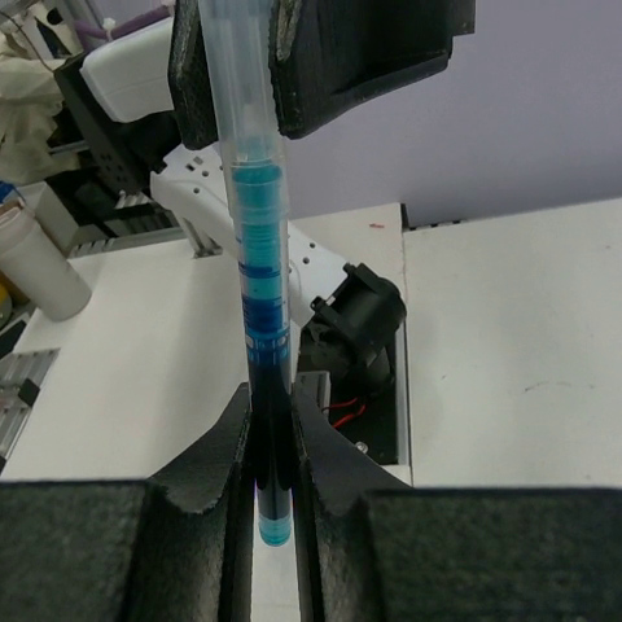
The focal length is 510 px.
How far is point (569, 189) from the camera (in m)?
0.67
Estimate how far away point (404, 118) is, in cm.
62.8
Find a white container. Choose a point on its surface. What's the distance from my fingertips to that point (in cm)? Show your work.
Where the fingertips would meet: pixel (274, 380), depth ≈ 14.9 cm
White container: pixel (5, 232), depth ≈ 67.9 cm
Forward = object depth - fingertip depth = 67.9 - 14.9 = 53.0 cm
Right of the fingertips ≈ -36.6 cm
Down from the fingertips ≈ -13.4 cm
Total distance = sqrt(forward^2 + right^2 + down^2) = sqrt(53.0^2 + (-36.6)^2 + (-13.4)^2) = 65.8 cm
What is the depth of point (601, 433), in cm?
45.0
